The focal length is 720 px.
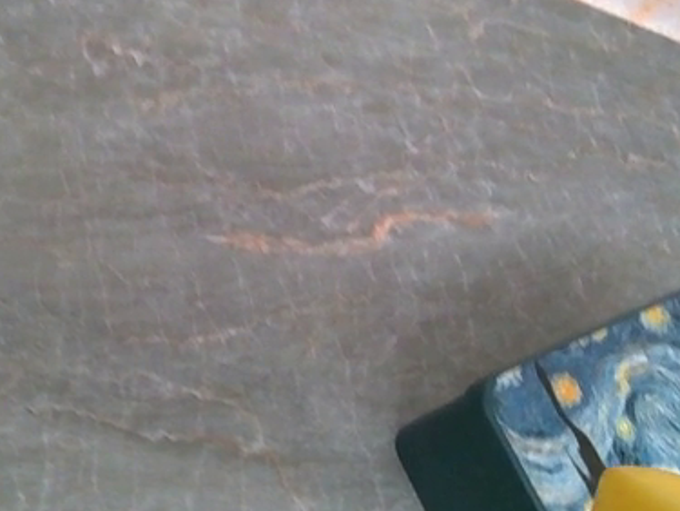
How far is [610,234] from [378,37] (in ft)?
0.630

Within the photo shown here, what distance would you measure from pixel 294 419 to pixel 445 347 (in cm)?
9.5

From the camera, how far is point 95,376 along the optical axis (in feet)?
0.961

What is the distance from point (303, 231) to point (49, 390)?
0.151 metres

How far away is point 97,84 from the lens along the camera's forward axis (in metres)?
0.361

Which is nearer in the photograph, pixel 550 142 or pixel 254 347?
pixel 254 347

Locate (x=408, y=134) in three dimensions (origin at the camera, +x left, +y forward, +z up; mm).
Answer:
(-41, 438, 73)

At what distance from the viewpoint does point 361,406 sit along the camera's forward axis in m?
0.340

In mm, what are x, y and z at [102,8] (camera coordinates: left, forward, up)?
(134, 387, 141)

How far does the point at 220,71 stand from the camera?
0.401m

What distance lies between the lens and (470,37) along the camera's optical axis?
50.9cm

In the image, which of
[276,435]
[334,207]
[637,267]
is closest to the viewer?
[276,435]

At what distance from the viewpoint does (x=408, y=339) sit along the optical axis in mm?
368

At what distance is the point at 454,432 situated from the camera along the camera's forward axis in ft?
0.964

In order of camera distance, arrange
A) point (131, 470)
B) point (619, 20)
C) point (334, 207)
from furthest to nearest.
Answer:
1. point (619, 20)
2. point (334, 207)
3. point (131, 470)

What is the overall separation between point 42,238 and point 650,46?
500 mm

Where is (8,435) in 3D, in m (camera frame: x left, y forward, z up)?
(0.130, 0.268, -0.072)

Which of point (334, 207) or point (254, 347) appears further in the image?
point (334, 207)

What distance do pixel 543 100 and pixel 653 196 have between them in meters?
0.096

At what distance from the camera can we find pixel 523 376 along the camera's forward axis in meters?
0.289

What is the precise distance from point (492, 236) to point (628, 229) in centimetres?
10.7

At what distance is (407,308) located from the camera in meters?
0.377

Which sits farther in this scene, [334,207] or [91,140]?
[334,207]
